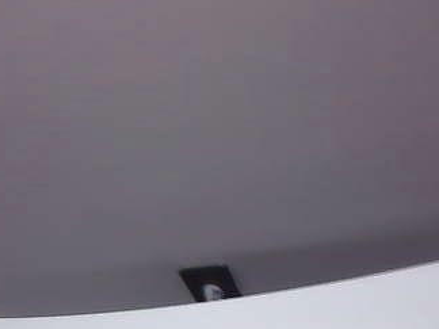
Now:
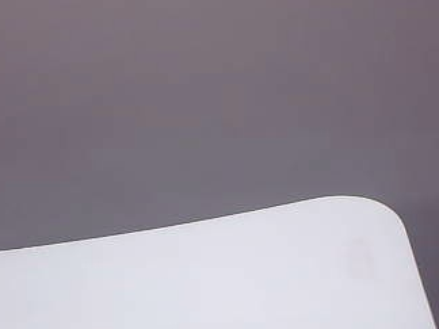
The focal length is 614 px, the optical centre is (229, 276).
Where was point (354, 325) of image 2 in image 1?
out of view
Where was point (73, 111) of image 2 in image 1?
[250, 134]
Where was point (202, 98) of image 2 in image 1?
[379, 109]
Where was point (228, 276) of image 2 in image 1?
out of view
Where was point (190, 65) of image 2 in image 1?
[366, 79]
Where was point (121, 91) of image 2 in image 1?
[296, 111]
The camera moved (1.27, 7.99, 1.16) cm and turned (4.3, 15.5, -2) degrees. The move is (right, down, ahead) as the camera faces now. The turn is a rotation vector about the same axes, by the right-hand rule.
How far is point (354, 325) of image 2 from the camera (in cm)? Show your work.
In image 1: out of view, so can't triangulate
Depth ≈ 37.3 cm
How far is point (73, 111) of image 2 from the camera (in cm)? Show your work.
In image 1: (250, 134)
Lens distortion: small
Corrected for the turn = (250, 134) rotated by (-4.3, -15.5, 2) degrees = (86, 177)
Parallax in y = 177 - 111 = 66 px
Pixels from centre = 177 - 276 = -99 px
Depth = (focal length * move down - pixels from centre * move ahead) / parallax = (614 * 7.99 - (-99) * 1.16) / 66 = (4905.86 - (-114.84)) / 66 = 5020.7 / 66 = 76.1 cm
